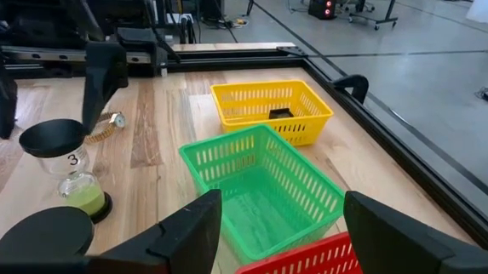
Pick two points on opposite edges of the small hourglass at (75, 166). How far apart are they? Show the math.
Actual size ~ 10.8 cm
Edge pixels: (41, 122), (110, 210)
Apparent size = sqrt((110 - 41)**2 + (210 - 122)**2) = 112 px
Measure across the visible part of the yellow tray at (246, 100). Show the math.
Actual size ~ 17.1 cm
Edge pixels: (220, 116), (331, 111)
Apparent size = sqrt((331 - 220)**2 + (116 - 111)**2) = 111 px
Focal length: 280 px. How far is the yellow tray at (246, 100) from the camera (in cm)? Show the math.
Distance from the camera = focal length * actual size / apparent size = 280 * 17.1 / 111 = 43.1 cm
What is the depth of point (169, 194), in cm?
31.9
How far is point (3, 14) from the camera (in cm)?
22.1
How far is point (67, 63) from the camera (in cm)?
26.2
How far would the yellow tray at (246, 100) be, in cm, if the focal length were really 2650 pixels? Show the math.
Distance from the camera = focal length * actual size / apparent size = 2650 * 17.1 / 111 = 408.2 cm
